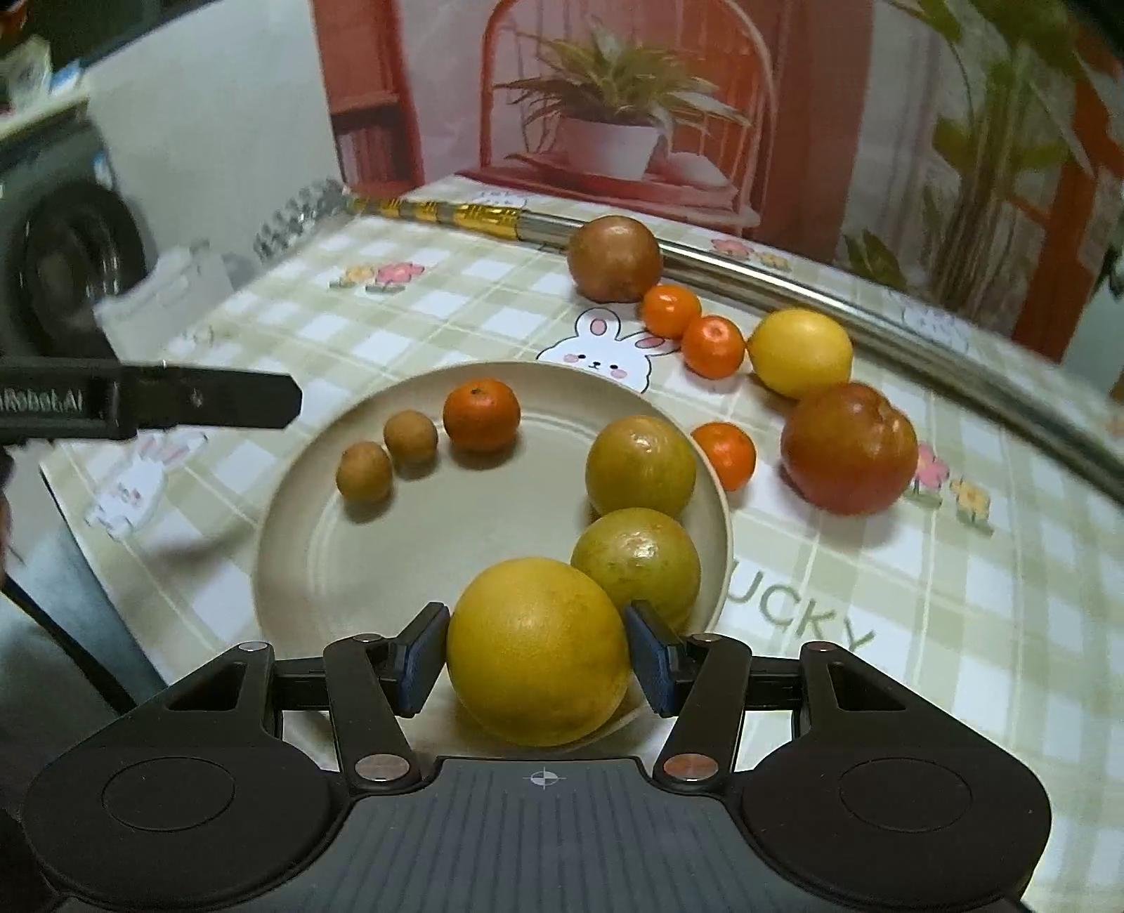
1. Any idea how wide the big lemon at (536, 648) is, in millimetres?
Probably around 45 millimetres.
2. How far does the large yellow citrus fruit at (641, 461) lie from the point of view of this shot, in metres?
The large yellow citrus fruit at (641, 461) sits about 0.20 metres away.
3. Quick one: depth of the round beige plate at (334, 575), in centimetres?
Estimated at 22 centimetres.
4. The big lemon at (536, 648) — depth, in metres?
Its depth is about 0.12 metres.
